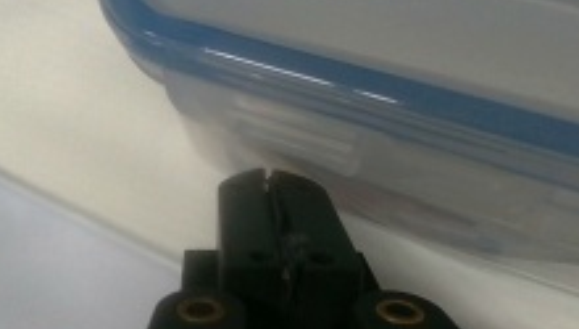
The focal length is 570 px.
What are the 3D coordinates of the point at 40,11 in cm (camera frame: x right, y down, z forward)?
(-7.2, -4.4, 15.9)

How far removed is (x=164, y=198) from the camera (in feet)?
0.416

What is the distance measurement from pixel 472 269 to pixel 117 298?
78 millimetres

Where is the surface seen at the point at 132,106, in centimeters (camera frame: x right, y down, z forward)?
(-3.9, -1.4, 14.0)

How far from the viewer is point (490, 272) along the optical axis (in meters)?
0.108

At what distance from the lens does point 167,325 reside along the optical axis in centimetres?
6.6

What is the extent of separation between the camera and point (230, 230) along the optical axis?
8.5 centimetres

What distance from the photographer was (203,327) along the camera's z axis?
0.219ft

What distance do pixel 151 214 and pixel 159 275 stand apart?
0.054ft

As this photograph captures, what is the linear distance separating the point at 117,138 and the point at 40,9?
0.055m

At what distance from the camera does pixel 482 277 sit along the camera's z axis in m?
0.106

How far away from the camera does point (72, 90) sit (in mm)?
144

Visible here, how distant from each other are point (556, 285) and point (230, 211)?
0.065 m

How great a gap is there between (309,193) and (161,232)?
0.044 metres

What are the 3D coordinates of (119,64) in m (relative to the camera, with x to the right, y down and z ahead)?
(-0.045, -0.026, 0.147)

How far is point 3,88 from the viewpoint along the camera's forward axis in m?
0.146

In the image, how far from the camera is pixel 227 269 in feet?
0.255

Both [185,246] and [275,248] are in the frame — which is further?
[185,246]
